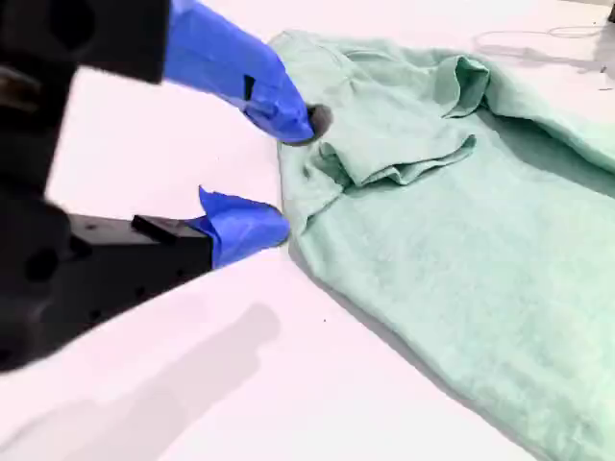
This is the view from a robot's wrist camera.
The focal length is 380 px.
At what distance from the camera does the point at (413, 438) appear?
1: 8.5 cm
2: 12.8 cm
1
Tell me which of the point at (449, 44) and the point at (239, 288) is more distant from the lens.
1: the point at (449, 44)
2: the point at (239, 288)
1
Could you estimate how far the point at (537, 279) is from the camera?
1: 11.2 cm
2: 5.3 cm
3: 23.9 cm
1
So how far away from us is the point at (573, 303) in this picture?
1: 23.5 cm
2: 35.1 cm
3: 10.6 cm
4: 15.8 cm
3
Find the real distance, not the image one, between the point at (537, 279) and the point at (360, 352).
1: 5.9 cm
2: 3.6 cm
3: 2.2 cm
1
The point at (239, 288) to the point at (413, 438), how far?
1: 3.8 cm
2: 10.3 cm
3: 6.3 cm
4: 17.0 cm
3
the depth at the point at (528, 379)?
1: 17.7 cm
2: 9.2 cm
2
